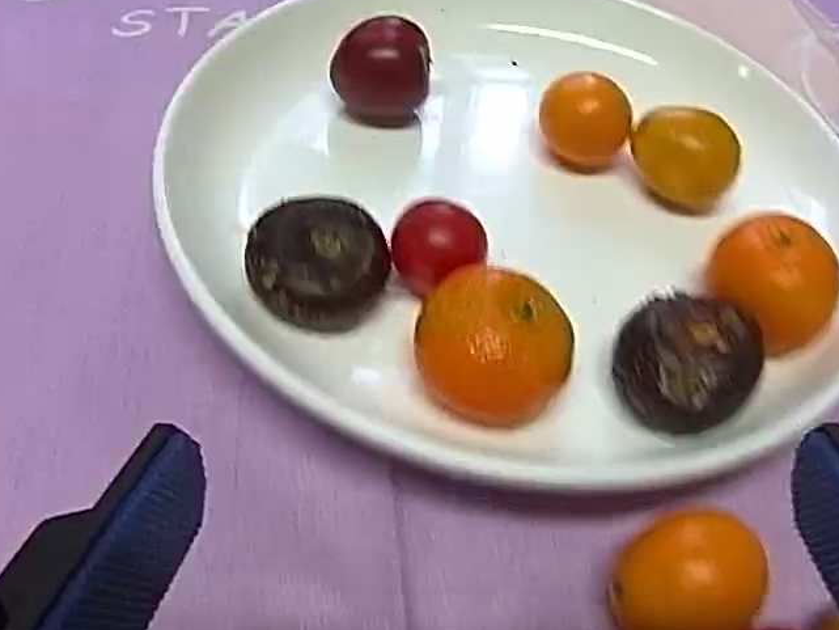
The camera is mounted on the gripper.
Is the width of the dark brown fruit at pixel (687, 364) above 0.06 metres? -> no
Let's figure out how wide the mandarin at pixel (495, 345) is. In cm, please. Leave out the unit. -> 4
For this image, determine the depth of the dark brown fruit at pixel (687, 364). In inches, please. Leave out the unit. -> 8
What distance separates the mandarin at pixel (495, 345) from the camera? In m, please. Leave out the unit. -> 0.21
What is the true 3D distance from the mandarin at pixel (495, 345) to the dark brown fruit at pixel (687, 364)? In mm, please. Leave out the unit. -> 54
